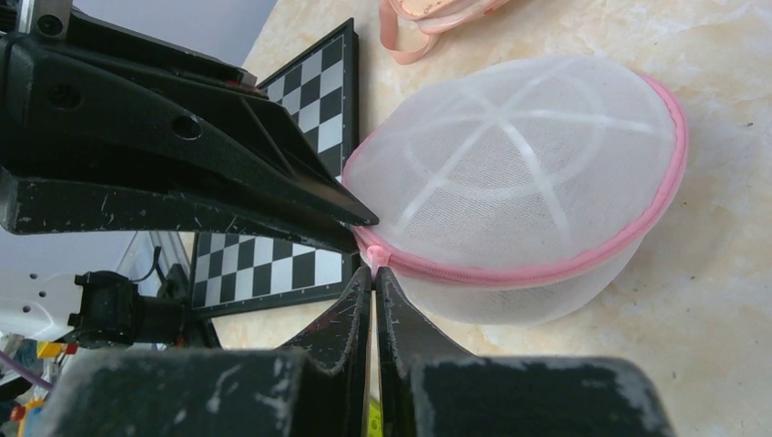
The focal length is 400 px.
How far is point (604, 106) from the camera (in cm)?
16.6
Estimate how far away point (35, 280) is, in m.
0.409
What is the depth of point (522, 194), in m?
0.156
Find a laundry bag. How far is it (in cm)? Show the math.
Position in the image: (515, 173)
Edge pixels: (358, 243), (687, 141)
Span in the image = √((687 − 358)² + (243 − 141)²) = 344 px
Physical span ≈ 14.3 cm
Distance from the camera = focal length × physical span ÷ span in the image = 400 × 14.3 ÷ 344 = 16.6 cm
